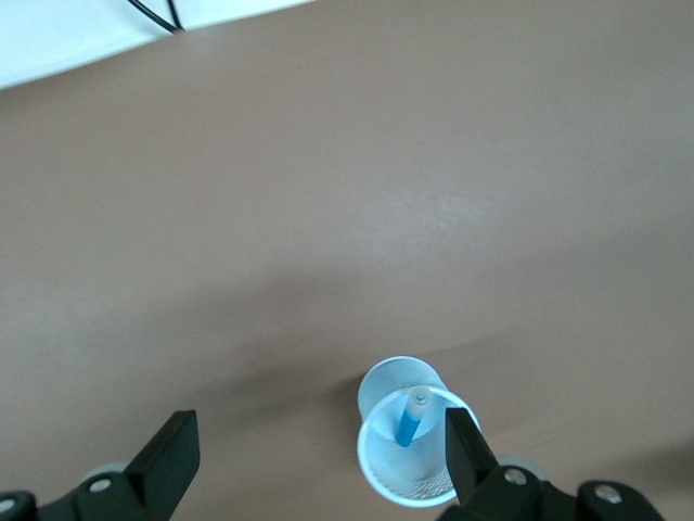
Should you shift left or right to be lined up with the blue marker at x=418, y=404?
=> right
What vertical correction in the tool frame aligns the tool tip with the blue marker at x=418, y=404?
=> 0.058 m down
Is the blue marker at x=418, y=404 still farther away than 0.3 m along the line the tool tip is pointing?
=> no
